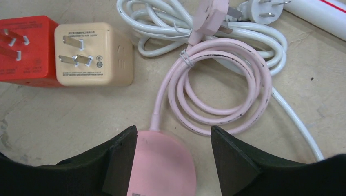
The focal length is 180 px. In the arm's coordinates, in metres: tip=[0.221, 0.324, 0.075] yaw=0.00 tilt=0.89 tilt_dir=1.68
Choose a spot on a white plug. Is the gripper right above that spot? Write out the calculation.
White plug: at (261, 9)
Where the gripper would land: (180, 126)
Error right in the image ≈ 0.084 m
Error up in the image ≈ 0.119 m
Image right, in the arm's axes = (cos(yaw), sin(yaw)) = (cos(0.00), sin(0.00)) = (1.000, 0.000)
Image up, in the arm's axes = (-sin(yaw), cos(yaw)) = (0.000, 1.000)
Move = error right × image right + error up × image up = 0.084 × (1.000, 0.000) + 0.119 × (0.000, 1.000) = (0.084, 0.119) m
New position = tip + move = (0.221, 0.324) + (0.084, 0.119) = (0.305, 0.443) m
Length of the move = √(0.084² + 0.119²) = 0.146 m
Lined up (within 0.02 m)? 0.146 ≥ 0.02, so no
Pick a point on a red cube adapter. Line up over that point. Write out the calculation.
Red cube adapter: at (23, 49)
Where the gripper would land: (180, 126)
Error right in the image ≈ -0.142 m
Error up in the image ≈ 0.075 m
Image right, in the arm's axes = (cos(yaw), sin(yaw)) = (cos(0.00), sin(0.00)) = (1.000, 0.000)
Image up, in the arm's axes = (-sin(yaw), cos(yaw)) = (0.000, 1.000)
Move = error right × image right + error up × image up = -0.142 × (1.000, 0.000) + 0.075 × (0.000, 1.000) = (-0.142, 0.075) m
New position = tip + move = (0.221, 0.324) + (-0.142, 0.075) = (0.079, 0.399) m
Length of the move = √((-0.142)² + 0.075²) = 0.161 m
Lined up to begin with (within 0.02 m)? 0.161 ≥ 0.02, so no
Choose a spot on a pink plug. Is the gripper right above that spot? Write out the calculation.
Pink plug: at (210, 14)
Where the gripper would land: (180, 126)
Error right in the image ≈ 0.031 m
Error up in the image ≈ 0.095 m
Image right, in the arm's axes = (cos(yaw), sin(yaw)) = (cos(0.00), sin(0.00)) = (1.000, 0.000)
Image up, in the arm's axes = (-sin(yaw), cos(yaw)) = (0.000, 1.000)
Move = error right × image right + error up × image up = 0.031 × (1.000, 0.000) + 0.095 × (0.000, 1.000) = (0.031, 0.095) m
New position = tip + move = (0.221, 0.324) + (0.031, 0.095) = (0.252, 0.419) m
Length of the move = √(0.031² + 0.095²) = 0.100 m
Lined up (within 0.02 m)? 0.100 ≥ 0.02, so no
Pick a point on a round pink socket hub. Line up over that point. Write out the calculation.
Round pink socket hub: at (163, 167)
Where the gripper would land: (180, 126)
Error right in the image ≈ -0.016 m
Error up in the image ≈ -0.041 m
Image right, in the arm's axes = (cos(yaw), sin(yaw)) = (cos(0.00), sin(0.00)) = (1.000, 0.000)
Image up, in the arm's axes = (-sin(yaw), cos(yaw)) = (0.000, 1.000)
Move = error right × image right + error up × image up = -0.016 × (1.000, 0.000) + (-0.041) × (0.000, 1.000) = (-0.016, -0.041) m
New position = tip + move = (0.221, 0.324) + (-0.016, -0.041) = (0.205, 0.283) m
Length of the move = √((-0.016)² + (-0.041)²) = 0.044 m
Lined up to begin with (within 0.02 m)? 0.044 ≥ 0.02, so no
